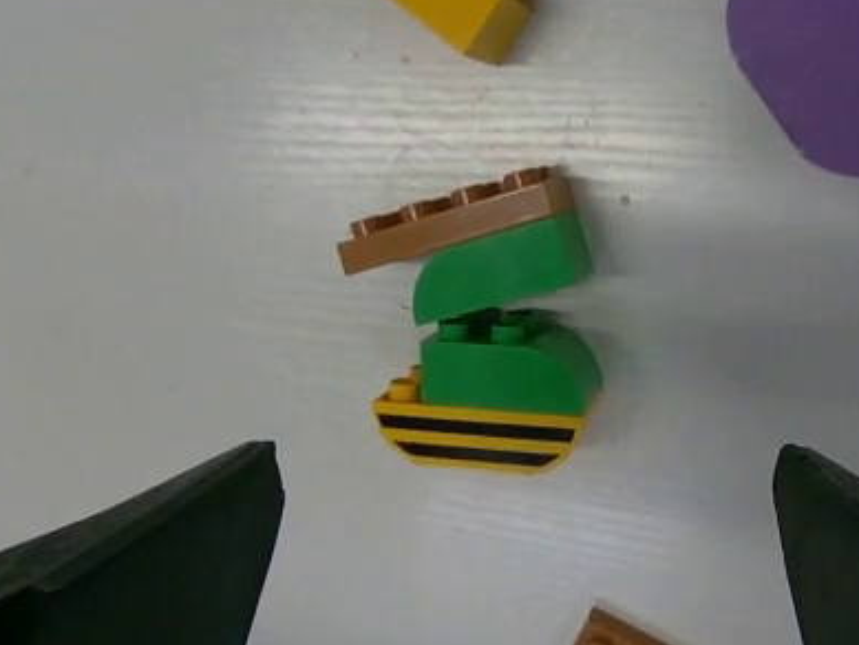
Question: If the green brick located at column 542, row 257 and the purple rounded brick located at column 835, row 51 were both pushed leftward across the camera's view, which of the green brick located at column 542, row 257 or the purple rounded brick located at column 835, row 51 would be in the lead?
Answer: the green brick

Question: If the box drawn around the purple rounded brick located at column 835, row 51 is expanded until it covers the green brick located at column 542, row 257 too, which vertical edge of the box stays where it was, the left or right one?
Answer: right

